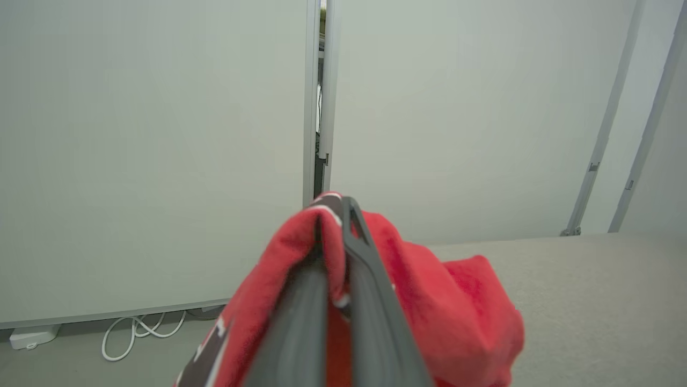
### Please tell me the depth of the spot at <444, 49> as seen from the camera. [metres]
0.707 m.

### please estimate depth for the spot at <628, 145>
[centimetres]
87.6 cm.

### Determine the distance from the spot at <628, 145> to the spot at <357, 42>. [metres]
1.030 m.

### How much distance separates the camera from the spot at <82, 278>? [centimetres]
63.4 cm.

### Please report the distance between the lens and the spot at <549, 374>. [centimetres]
26.8 cm.

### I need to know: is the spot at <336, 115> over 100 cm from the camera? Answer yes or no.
No.

